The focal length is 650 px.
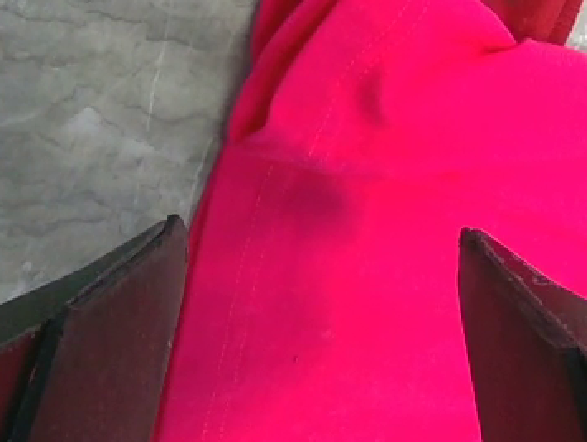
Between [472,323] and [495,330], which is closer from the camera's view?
[495,330]

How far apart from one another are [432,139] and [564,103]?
0.181ft

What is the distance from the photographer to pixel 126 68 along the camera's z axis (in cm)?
16.8

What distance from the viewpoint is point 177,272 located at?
0.483ft

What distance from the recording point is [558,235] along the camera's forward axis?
0.866 ft

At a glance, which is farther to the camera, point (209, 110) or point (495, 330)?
point (209, 110)

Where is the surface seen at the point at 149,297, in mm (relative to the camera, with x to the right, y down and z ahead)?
(-27, 14, 128)

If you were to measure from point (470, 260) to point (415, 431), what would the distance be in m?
0.147

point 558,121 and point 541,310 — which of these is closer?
point 541,310

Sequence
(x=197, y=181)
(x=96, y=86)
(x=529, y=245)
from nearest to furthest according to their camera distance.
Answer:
1. (x=96, y=86)
2. (x=197, y=181)
3. (x=529, y=245)

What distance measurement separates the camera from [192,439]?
0.689 ft

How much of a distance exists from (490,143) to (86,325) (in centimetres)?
14.5

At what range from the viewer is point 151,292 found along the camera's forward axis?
128 mm

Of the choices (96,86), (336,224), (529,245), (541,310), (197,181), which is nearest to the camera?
(541,310)

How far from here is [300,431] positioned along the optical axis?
0.231m

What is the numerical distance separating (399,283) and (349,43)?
9.8 centimetres

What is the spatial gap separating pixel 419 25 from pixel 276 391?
12.6cm

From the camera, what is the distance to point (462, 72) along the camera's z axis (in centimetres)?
18.4

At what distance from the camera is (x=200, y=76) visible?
17.8 cm

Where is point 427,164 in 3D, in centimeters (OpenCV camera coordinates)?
(4.1, -1.7, 19.7)

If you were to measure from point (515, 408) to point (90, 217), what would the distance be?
120 millimetres

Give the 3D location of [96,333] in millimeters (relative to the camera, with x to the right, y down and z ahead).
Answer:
(-30, 17, 103)

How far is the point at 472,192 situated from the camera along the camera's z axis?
0.759ft
